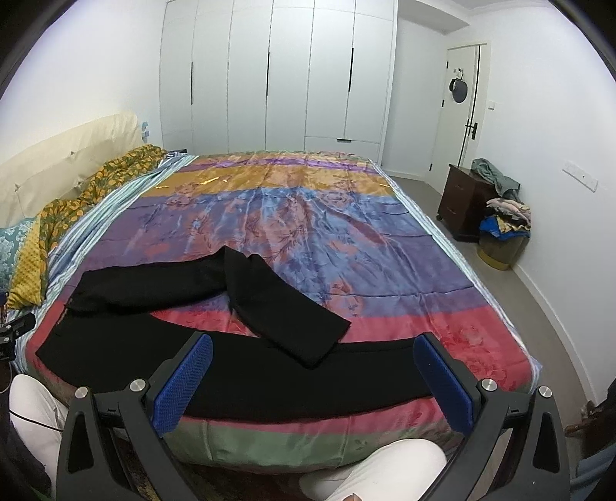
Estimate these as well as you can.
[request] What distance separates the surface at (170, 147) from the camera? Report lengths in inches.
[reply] about 80.3 in
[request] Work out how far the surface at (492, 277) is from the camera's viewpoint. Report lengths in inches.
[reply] about 52.2 in
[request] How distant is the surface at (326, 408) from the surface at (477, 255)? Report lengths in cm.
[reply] about 179.0 cm
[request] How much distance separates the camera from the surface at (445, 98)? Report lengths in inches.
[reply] about 77.7 in
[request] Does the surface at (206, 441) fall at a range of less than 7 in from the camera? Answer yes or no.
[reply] no
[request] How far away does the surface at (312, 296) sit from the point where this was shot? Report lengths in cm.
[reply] about 52.2 cm
